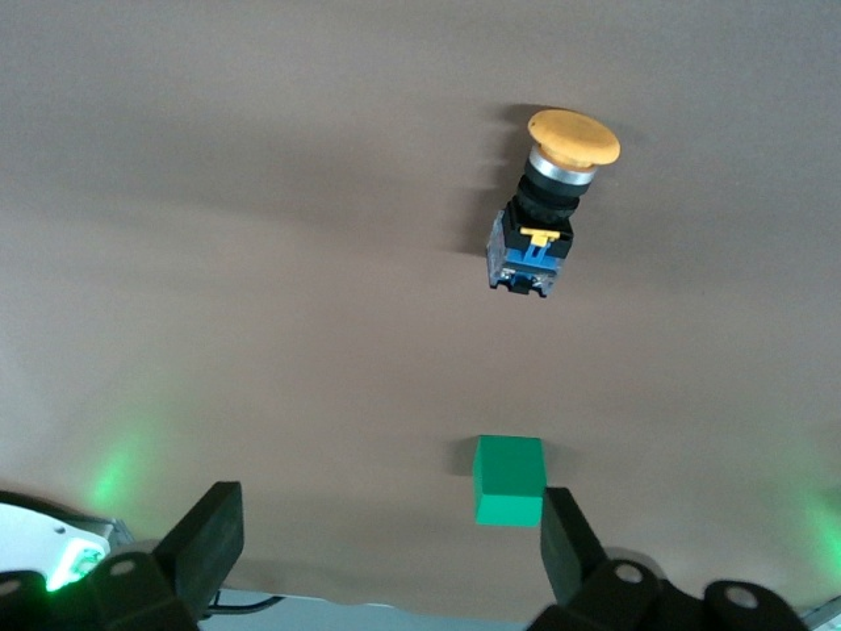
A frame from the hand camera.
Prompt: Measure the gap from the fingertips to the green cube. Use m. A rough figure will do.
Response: 0.23 m

